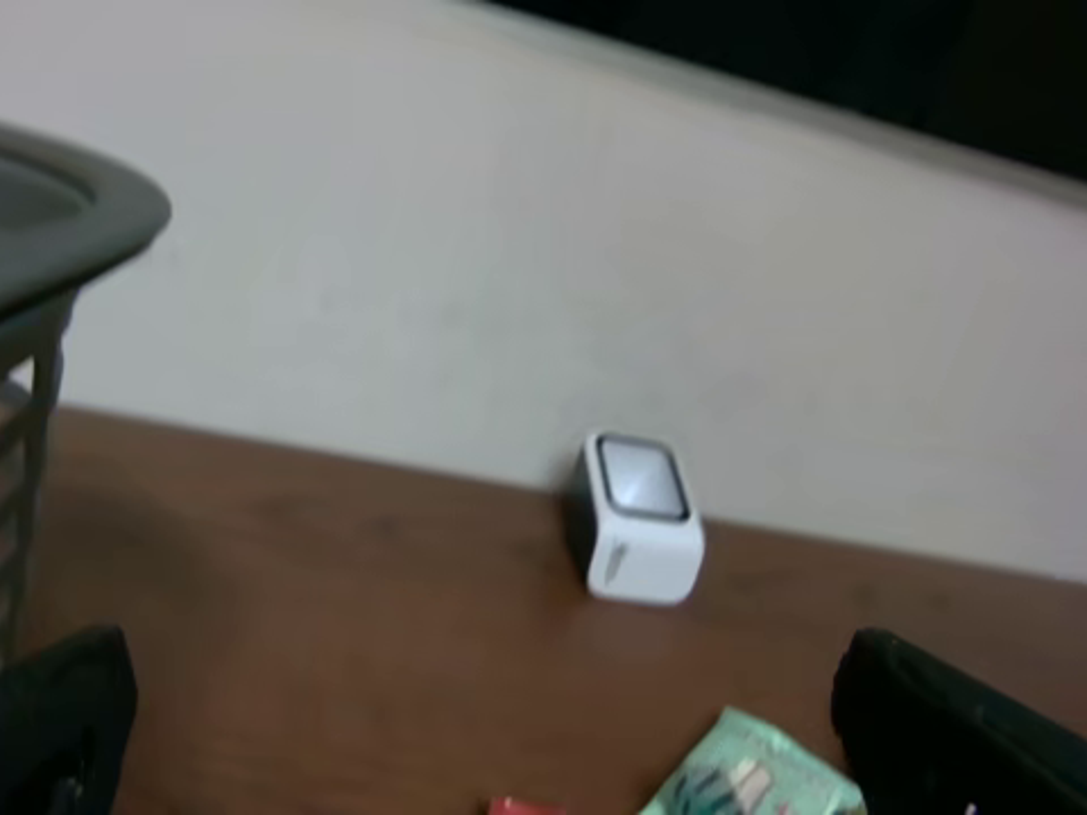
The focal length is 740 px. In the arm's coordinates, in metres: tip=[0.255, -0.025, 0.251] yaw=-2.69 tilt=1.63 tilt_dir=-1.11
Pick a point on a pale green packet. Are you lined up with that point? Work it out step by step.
Pale green packet: at (750, 773)
Going straight down, the gripper lands: below the image
Error right in the image ≈ 0.212 m
Error up in the image ≈ 0.213 m
Image right, in the arm's axes = (cos(yaw), sin(yaw)) = (cos(-2.69), sin(-2.69)) = (-0.900, -0.436)
Image up, in the arm's axes = (-sin(yaw), cos(yaw)) = (0.436, -0.900)
Move = error right × image right + error up × image up = 0.212 × (-0.900, -0.436) + 0.213 × (0.436, -0.900) = (-0.098, -0.284) m
Goal = tip + move = (0.255, -0.025) + (-0.098, -0.284) = (0.157, -0.309) m
Length of the move = √((-0.098)² + (-0.284)²) = 0.300 m
Lined up (within 0.02 m)? 0.300 ≥ 0.02, so no
